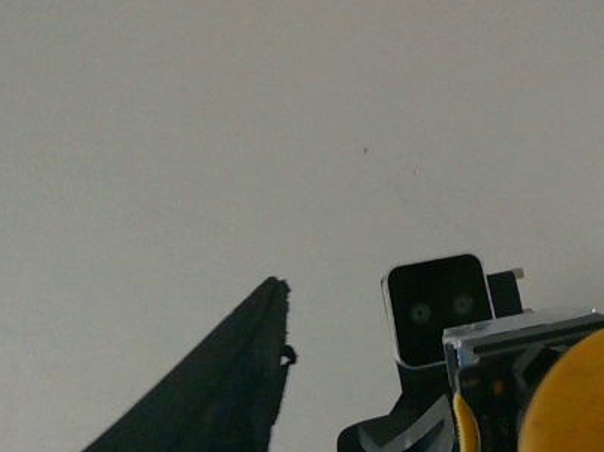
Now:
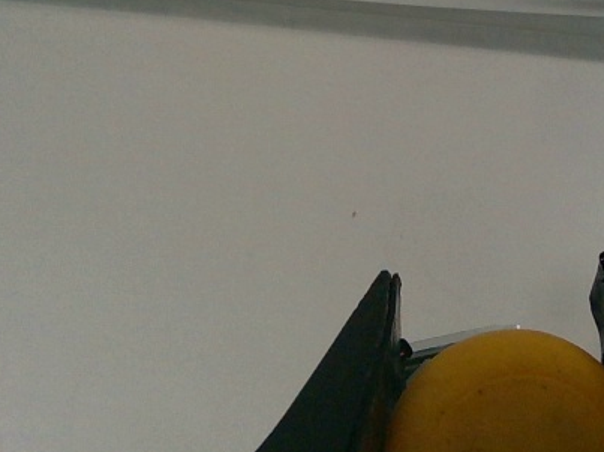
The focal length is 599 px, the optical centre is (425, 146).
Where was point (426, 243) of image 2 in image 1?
[439, 180]
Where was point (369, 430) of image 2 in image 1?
on the gripper
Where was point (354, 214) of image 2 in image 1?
[366, 150]
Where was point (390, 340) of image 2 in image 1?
on the gripper
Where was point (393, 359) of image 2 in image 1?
on the gripper
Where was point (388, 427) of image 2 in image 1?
on the gripper
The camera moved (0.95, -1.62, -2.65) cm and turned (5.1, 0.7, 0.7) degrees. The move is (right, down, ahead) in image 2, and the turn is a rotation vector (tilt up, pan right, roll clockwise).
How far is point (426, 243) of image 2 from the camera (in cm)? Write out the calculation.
In image 1: (439, 180)
Lens distortion: small
Corrected for the turn = (439, 180) rotated by (-5.1, -0.7, -0.7) degrees = (433, 234)
Parallax in y = 234 − 243 = -9 px, too small to triangulate
Depth by eye ≈ 79.0 cm
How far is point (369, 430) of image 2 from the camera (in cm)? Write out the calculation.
In image 1: it moves with the camera, so can't triangulate
Depth by eye ≈ 7.0 cm
